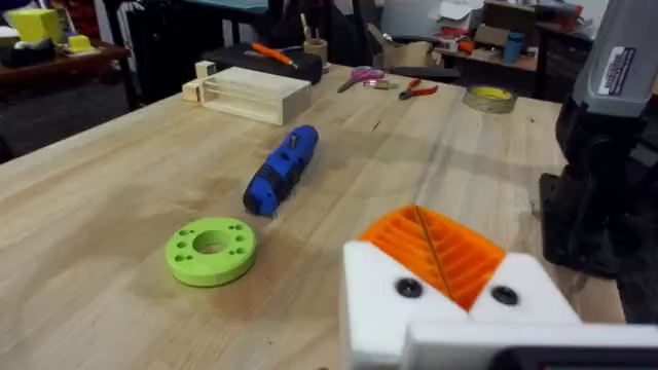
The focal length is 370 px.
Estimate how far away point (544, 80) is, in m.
1.361
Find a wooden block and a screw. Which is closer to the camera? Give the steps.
Wooden block: pixel (261, 97), depth: about 68.0 cm
Screw: pixel (407, 286), depth: about 11.4 cm
Compare the depths: 11.4 < 68.0
Closer: screw
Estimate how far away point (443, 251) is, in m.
0.135
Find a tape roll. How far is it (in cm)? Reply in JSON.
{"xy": [489, 99], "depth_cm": 77.4}
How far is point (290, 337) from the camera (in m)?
0.318
